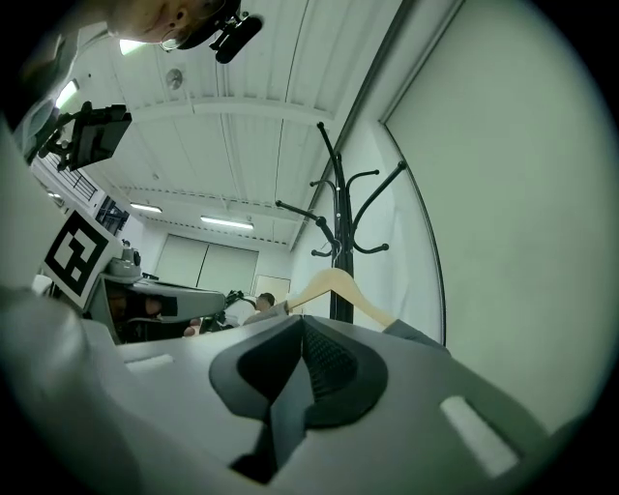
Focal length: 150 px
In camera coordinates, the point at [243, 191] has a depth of 8.0 ft.
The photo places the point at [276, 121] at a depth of 4.3 ft.
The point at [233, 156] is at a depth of 5.7 ft.
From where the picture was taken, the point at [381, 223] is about 2.1 ft away.
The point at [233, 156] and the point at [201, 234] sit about 11.3 ft from each other.
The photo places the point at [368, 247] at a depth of 2.4 ft.
